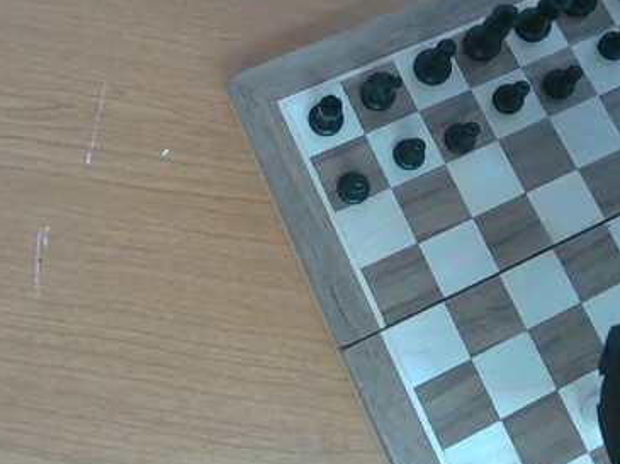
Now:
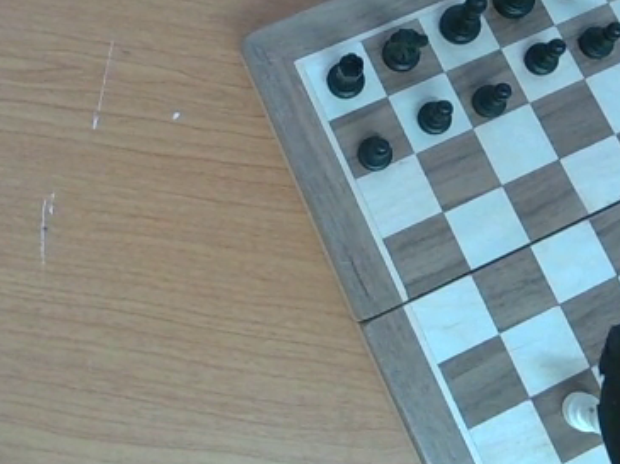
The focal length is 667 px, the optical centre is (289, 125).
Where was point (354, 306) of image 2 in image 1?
[334, 333]
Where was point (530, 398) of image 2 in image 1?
[501, 420]
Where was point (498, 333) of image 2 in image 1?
[470, 358]
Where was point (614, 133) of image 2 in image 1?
[576, 168]
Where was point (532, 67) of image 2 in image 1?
[500, 106]
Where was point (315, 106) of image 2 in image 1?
[297, 143]
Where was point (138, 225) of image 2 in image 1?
[129, 256]
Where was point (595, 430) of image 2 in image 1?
[562, 448]
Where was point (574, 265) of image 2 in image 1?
[541, 293]
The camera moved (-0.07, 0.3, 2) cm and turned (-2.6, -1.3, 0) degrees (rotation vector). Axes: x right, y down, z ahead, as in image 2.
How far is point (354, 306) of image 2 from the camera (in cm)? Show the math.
Same point in image 1: (334, 333)
Lens distortion: small
Without the rotation = (334, 333) rotated by (2.6, 1.3, 0) degrees = (349, 301)
Disparity in x = 349 − 354 = -5 px, too small to triangulate
Estimated depth ≈ 29.3 cm
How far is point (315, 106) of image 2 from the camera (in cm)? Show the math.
Same point in image 1: (297, 143)
Lens distortion: small
Without the rotation = (297, 143) rotated by (2.6, 1.3, 0) degrees = (312, 113)
Disparity in y = 113 − 106 = 7 px, too small to triangulate
Estimated depth ≈ 31.1 cm
